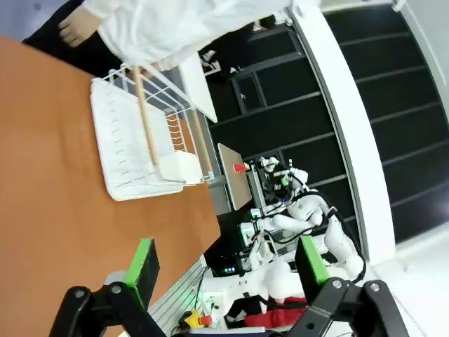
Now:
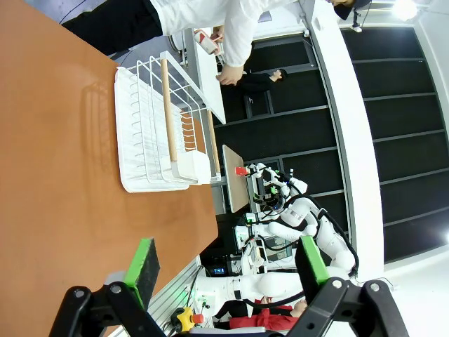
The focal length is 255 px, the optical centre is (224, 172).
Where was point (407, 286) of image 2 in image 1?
[421, 263]
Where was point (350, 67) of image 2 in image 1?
[337, 50]
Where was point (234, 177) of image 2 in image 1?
[234, 175]
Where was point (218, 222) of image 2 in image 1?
[220, 222]
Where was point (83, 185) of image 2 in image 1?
[67, 198]
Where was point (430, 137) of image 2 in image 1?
[427, 111]
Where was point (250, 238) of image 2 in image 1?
[256, 234]
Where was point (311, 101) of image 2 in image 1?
[303, 89]
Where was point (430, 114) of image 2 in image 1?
[423, 88]
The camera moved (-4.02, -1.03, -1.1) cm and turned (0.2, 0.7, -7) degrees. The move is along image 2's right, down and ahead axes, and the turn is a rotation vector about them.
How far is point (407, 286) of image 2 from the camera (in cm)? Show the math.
Match in image 1: (421, 263)
Lens distortion: too large to triangulate
Estimated depth ≈ 347.6 cm
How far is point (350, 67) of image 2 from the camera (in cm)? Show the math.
Match in image 1: (337, 50)
Lens distortion: too large to triangulate
Estimated depth ≈ 405.7 cm
